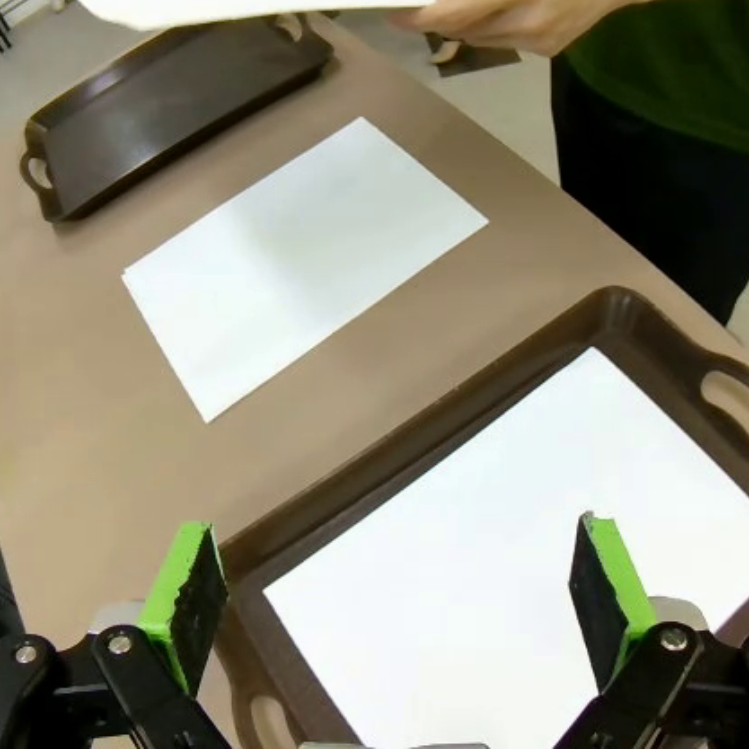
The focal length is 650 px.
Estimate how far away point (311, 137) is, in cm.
66.9
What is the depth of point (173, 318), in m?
0.571
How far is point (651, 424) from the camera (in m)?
0.429
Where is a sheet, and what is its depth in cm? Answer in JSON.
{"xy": [431, 618], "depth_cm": 38.8}
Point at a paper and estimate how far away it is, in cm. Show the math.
Position in the image: (304, 250)
Endpoints: (161, 349), (425, 169)
Size in pixels = sqrt((425 - 161)^2 + (349 - 169)^2) = 320 px
Physical size: about 29.9 cm
Depth = focal length * physical size / size in pixels = 650 * 29.9 / 320 = 60.7 cm
